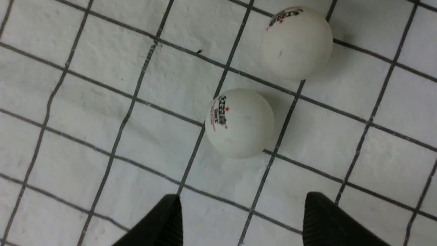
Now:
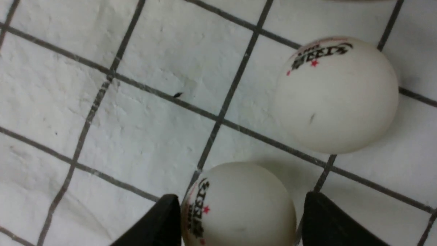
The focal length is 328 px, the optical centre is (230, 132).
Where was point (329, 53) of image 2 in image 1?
[289, 15]
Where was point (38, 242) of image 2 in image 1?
[112, 150]
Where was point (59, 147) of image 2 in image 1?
[124, 88]
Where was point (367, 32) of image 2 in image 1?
[320, 6]
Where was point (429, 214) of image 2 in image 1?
[365, 124]
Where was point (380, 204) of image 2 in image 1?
[332, 118]
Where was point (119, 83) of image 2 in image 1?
[161, 45]
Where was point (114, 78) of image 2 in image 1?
[158, 42]
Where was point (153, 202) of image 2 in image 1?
[186, 121]
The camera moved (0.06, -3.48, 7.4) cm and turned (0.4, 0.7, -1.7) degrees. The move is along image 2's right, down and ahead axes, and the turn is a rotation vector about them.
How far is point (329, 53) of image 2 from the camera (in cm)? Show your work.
In image 1: (289, 15)
Lens distortion: small
Corrected for the turn = (289, 15) rotated by (-0.4, -0.7, 1.7) degrees = (288, 20)
Disparity in x = 288 - 329 = -41 px
Pixels from centre = 288 - 230 = 58 px
Depth = (focal length * move right - pixels from centre * move ahead) / disparity = (328 * 0.06 - 58 * 7.4) / (-41) = (19.68 - 429.2) / (-41) = -409.52 / (-41) = 10.0 cm
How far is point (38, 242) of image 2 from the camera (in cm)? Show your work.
In image 1: (112, 150)
Lens distortion: small
Corrected for the turn = (112, 150) rotated by (-0.4, -0.7, 1.7) degrees = (107, 149)
Disparity in y = 149 - 242 = -93 px
Pixels from centre = 149 - 132 = 17 px
Depth = (focal length * move down - pixels from centre * move ahead) / disparity = (328 * (-3.48) - 17 * 7.4) / (-93) = (-1141.44 - 125.8) / (-93) = -1267.24 / (-93) = 13.6 cm
